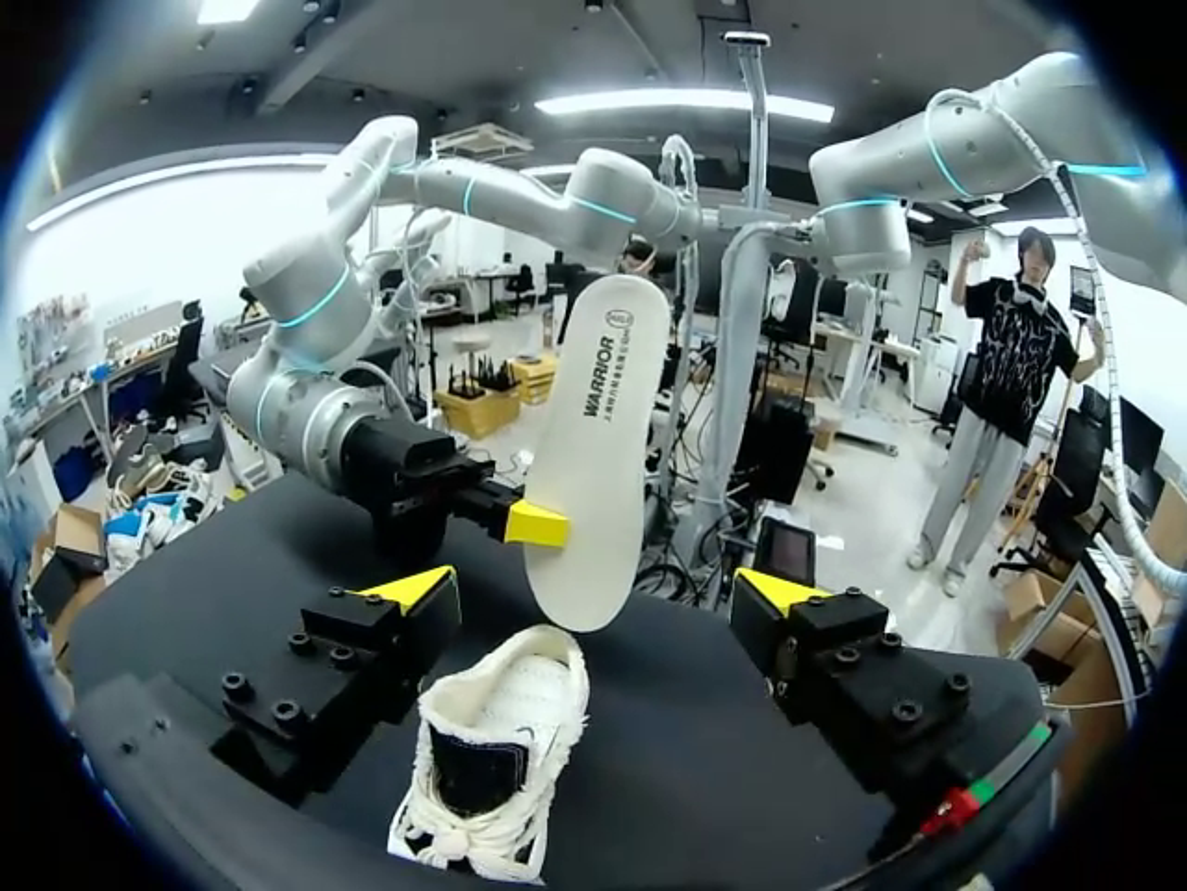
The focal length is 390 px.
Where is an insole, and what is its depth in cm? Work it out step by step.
Location: (594, 448)
Edges: (536, 445), (644, 459)
Apparent size = √((644 − 536)² + (459 − 445)²) = 109 px
True size ≈ 7.2 cm
Depth = focal length × true size / apparent size = 390 × 7.2 / 109 = 25.8 cm
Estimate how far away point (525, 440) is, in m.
2.36
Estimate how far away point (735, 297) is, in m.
0.86
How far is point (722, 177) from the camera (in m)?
4.39
